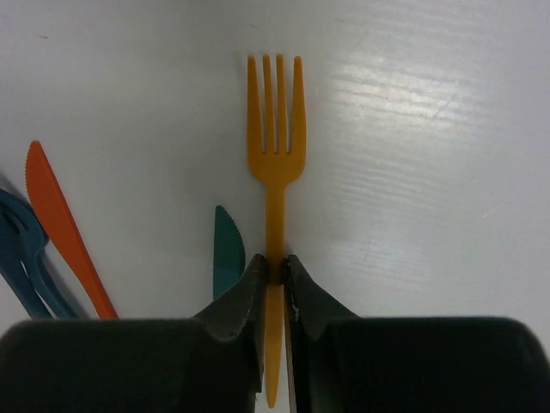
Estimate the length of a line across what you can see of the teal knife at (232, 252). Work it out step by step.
Physical size: about 1.4 cm
Opposite edges: (213, 252), (245, 253)
Apparent size = sqrt((245 - 213)^2 + (253 - 252)^2) = 32 px
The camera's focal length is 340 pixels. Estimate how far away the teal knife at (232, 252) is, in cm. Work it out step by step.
Depth = focal length * physical size / apparent size = 340 * 1.4 / 32 = 14.9 cm
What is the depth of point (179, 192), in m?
0.140
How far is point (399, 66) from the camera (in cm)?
11.9
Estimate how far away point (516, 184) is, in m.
0.134
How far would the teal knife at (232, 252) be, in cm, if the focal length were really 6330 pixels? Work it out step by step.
Depth = focal length * physical size / apparent size = 6330 * 1.4 / 32 = 276.9 cm
